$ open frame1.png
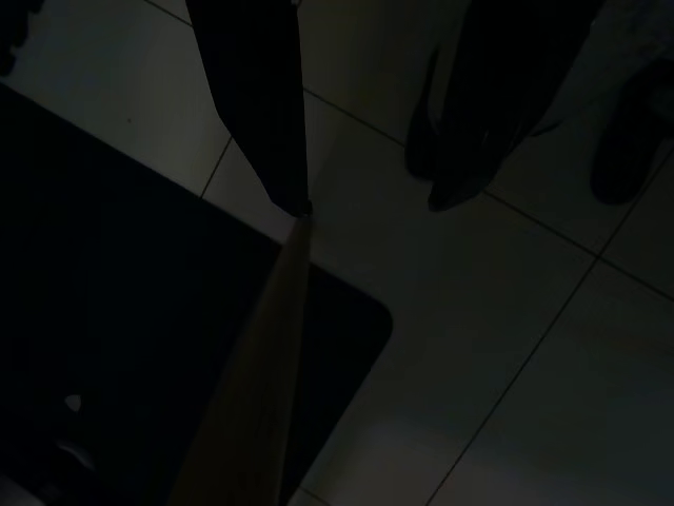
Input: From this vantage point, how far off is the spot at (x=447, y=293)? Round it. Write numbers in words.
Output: twenty-six inches
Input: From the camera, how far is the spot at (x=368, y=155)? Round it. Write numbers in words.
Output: twenty-six inches
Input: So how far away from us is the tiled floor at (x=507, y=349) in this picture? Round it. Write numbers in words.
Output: twenty-six inches
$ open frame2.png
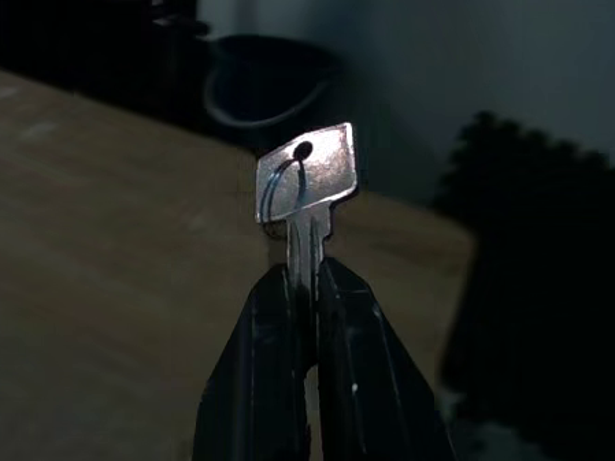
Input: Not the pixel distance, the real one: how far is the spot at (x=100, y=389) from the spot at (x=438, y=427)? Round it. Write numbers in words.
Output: ten inches
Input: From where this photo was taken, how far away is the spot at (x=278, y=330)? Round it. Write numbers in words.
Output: three inches
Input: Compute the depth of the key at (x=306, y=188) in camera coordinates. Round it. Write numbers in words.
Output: five inches
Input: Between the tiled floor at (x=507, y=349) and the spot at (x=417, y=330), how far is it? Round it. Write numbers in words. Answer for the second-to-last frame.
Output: six inches
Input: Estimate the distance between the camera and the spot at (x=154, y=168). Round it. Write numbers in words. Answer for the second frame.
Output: nineteen inches
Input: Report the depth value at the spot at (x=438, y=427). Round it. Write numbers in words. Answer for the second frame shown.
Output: three inches
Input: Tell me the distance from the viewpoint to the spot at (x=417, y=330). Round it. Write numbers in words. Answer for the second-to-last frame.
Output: twenty-seven inches
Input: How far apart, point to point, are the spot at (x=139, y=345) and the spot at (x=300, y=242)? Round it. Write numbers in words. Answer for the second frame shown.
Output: nine inches
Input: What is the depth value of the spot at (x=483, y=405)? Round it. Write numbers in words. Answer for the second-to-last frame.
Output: twenty-seven inches
